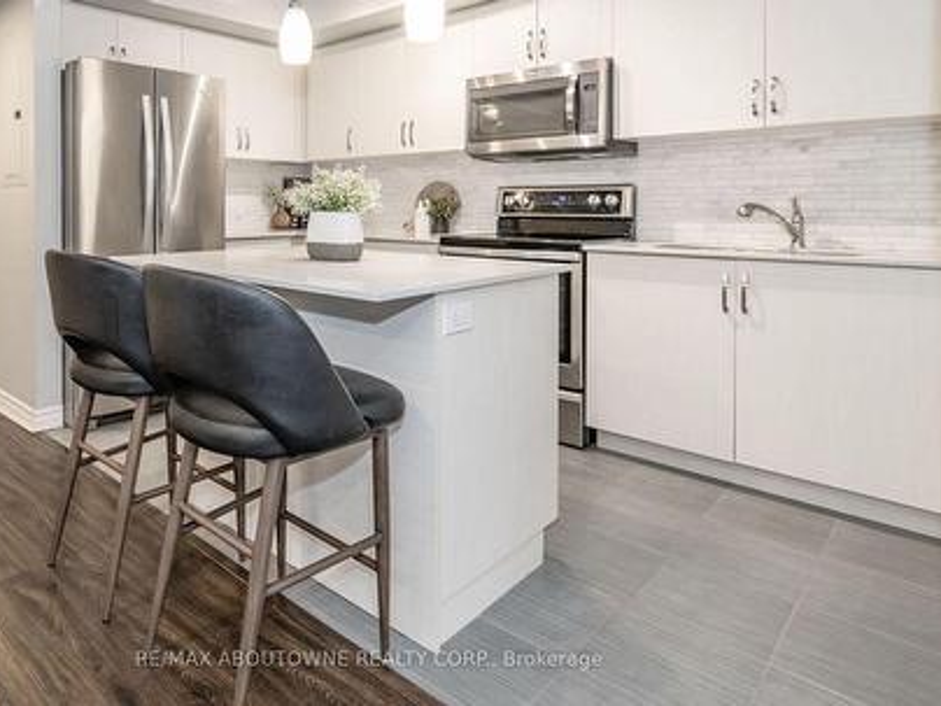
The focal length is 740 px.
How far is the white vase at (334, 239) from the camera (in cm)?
236.7
